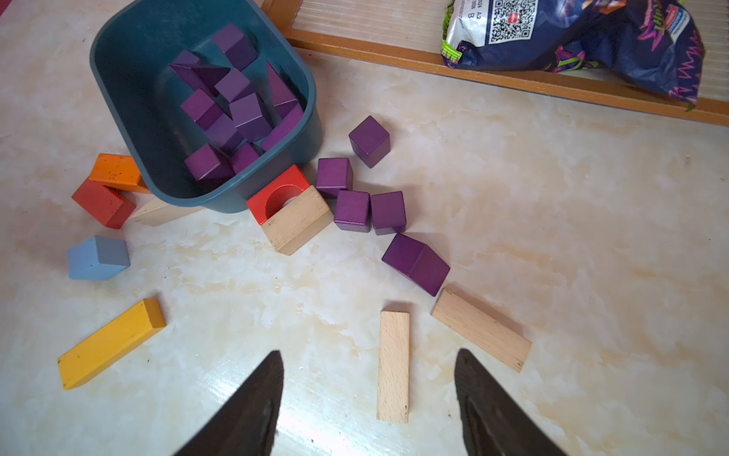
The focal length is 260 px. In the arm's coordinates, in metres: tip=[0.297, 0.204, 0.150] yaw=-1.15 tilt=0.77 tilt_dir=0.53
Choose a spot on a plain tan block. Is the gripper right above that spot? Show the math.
Plain tan block: pixel (393, 367)
Going straight down, the gripper lands at: (383, 332)
Offset right in the image ≈ 0.008 m
Offset up in the image ≈ -0.024 m
Image right, in the arm's axes = (cos(yaw), sin(yaw)) = (cos(-1.15), sin(-1.15)) = (0.408, -0.913)
Image up, in the arm's axes = (-sin(yaw), cos(yaw)) = (0.913, 0.408)
Move = offset right × image right + offset up × image up = 0.008 × (0.408, -0.913) + (-0.024) × (0.913, 0.408) = (-0.019, -0.017) m
Goal = tip + move = (0.297, 0.204) + (-0.019, -0.017) = (0.278, 0.187) m
Length of the move = √((-0.019)² + (-0.017)²) = 0.025 m
Lined up (within 0.02 m)? 0.025 ≥ 0.02, so no
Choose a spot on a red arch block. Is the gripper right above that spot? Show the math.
Red arch block: pixel (277, 189)
Going straight down, the gripper lands at: (383, 332)
Offset right in the image ≈ -0.097 m
Offset up in the image ≈ 0.117 m
Image right, in the arm's axes = (cos(yaw), sin(yaw)) = (cos(-1.15), sin(-1.15)) = (0.408, -0.913)
Image up, in the arm's axes = (-sin(yaw), cos(yaw)) = (0.913, 0.408)
Move = offset right × image right + offset up × image up = -0.097 × (0.408, -0.913) + 0.117 × (0.913, 0.408) = (0.067, 0.136) m
Goal = tip + move = (0.297, 0.204) + (0.067, 0.136) = (0.364, 0.340) m
Length of the move = √(0.067² + 0.136²) = 0.152 m
Lined up (within 0.02 m)? 0.152 ≥ 0.02, so no
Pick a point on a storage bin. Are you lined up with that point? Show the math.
Storage bin: pixel (130, 90)
Going straight down, the gripper lands at: (383, 332)
Offset right in the image ≈ -0.265 m
Offset up in the image ≈ 0.221 m
Image right, in the arm's axes = (cos(yaw), sin(yaw)) = (cos(-1.15), sin(-1.15)) = (0.408, -0.913)
Image up, in the arm's axes = (-sin(yaw), cos(yaw)) = (0.913, 0.408)
Move = offset right × image right + offset up × image up = -0.265 × (0.408, -0.913) + 0.221 × (0.913, 0.408) = (0.094, 0.332) m
Goal = tip + move = (0.297, 0.204) + (0.094, 0.332) = (0.391, 0.536) m
Length of the move = √(0.094² + 0.332²) = 0.345 m
Lined up (within 0.02 m)? 0.345 ≥ 0.02, so no
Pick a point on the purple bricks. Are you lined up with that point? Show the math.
Purple bricks: pixel (415, 262)
Going straight down, the gripper lands at: (383, 332)
Offset right in the image ≈ 0.028 m
Offset up in the image ≈ 0.052 m
Image right, in the arm's axes = (cos(yaw), sin(yaw)) = (cos(-1.15), sin(-1.15)) = (0.408, -0.913)
Image up, in the arm's axes = (-sin(yaw), cos(yaw)) = (0.913, 0.408)
Move = offset right × image right + offset up × image up = 0.028 × (0.408, -0.913) + 0.052 × (0.913, 0.408) = (0.059, -0.004) m
Goal = tip + move = (0.297, 0.204) + (0.059, -0.004) = (0.356, 0.200) m
Length of the move = √(0.059² + (-0.004)²) = 0.059 m
Lined up (within 0.02 m)? 0.059 ≥ 0.02, so no
